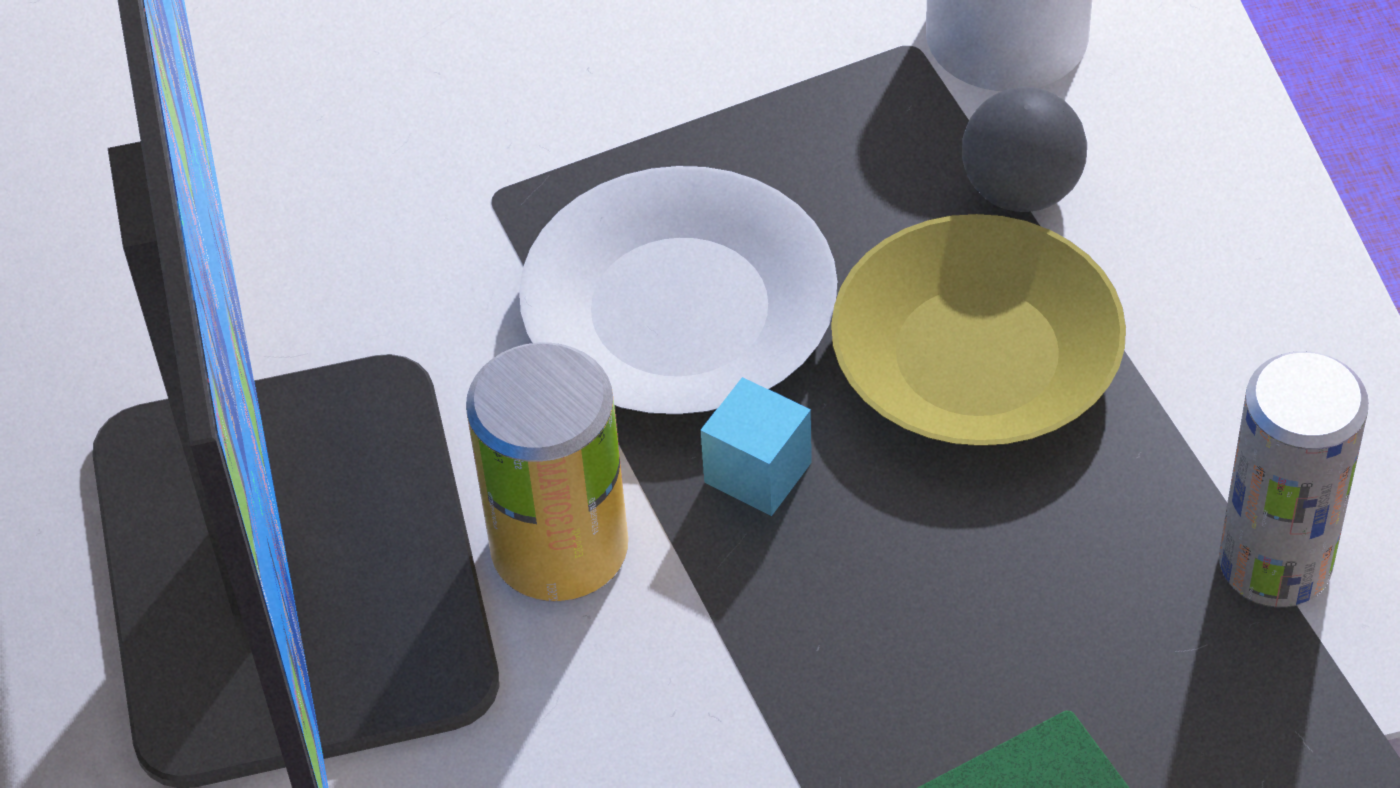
Prompt: I need to know: is the surface at column 58, row 207 over 4 metres from the camera?
(A) Yes
(B) No
Response: (B) No

Prompt: Depth reading at the monitor at column 331, row 485?
(A) 1.48 metres
(B) 0.78 metres
Response: (A) 1.48 metres

Prompt: I want to know how far the plate at column 978, row 329 is from the camera.
(A) 0.39 metres
(B) 1.53 metres
(C) 0.77 metres
(D) 3.04 metres
Response: (B) 1.53 metres

Prompt: Distance from camera: which is greater, the ball at column 1024, row 149 or the surface at column 183, row 123?
(A) the ball at column 1024, row 149
(B) the surface at column 183, row 123
Response: (A) the ball at column 1024, row 149

Prompt: Give the depth of the surface at column 338, row 783 relative to the camera.
(A) 1.39 metres
(B) 0.73 metres
Response: (A) 1.39 metres

Prompt: What's the z-distance of the surface at column 818, row 234 from the camera?
(A) 1.55 metres
(B) 2.89 metres
Response: (A) 1.55 metres

